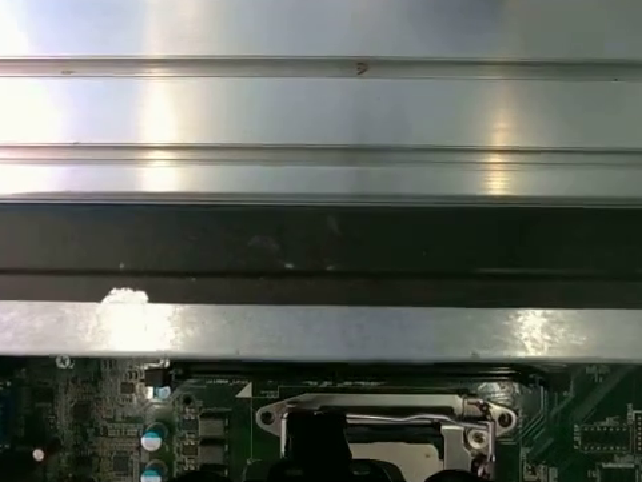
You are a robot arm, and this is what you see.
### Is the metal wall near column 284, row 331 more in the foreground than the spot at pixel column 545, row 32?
yes

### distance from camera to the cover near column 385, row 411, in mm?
about 211 mm

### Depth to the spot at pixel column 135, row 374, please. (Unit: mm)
about 208 mm

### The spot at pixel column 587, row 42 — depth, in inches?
about 9.7 in

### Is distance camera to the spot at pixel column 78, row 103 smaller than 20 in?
yes

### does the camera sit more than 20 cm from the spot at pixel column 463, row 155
yes

